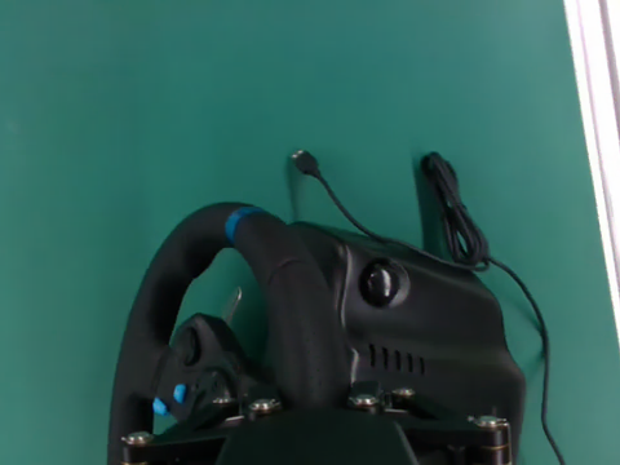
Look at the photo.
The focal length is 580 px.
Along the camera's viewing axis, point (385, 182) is 0.523 m out.
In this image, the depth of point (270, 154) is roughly 0.533 m.
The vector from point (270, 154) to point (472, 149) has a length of 0.181 m.
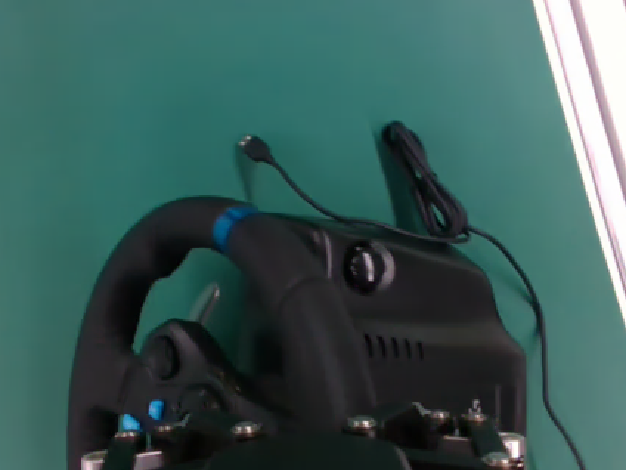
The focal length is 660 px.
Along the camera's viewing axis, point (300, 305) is 0.284 m out.
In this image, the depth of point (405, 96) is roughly 0.534 m.
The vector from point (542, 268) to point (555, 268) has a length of 0.010 m.
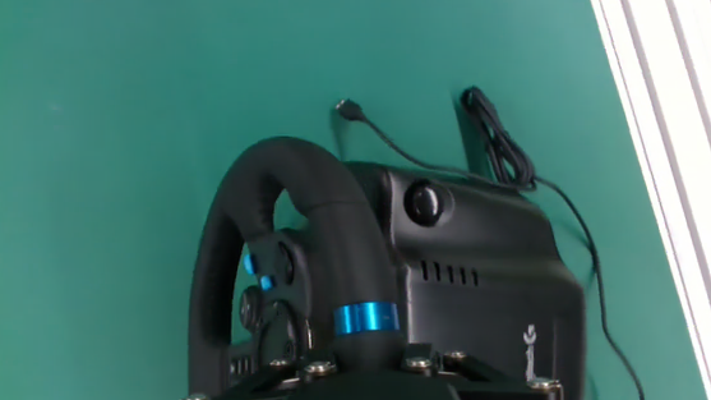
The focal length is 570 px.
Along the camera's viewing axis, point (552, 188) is 0.487 m out.
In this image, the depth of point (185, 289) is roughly 0.539 m.
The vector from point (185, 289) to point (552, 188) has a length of 0.341 m.
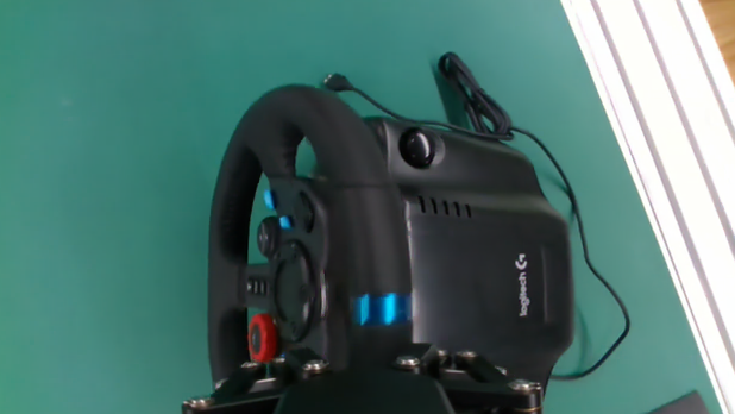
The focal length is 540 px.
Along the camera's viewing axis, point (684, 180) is 0.533 m out.
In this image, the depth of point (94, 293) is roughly 0.535 m.
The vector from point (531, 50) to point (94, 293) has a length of 0.498 m.
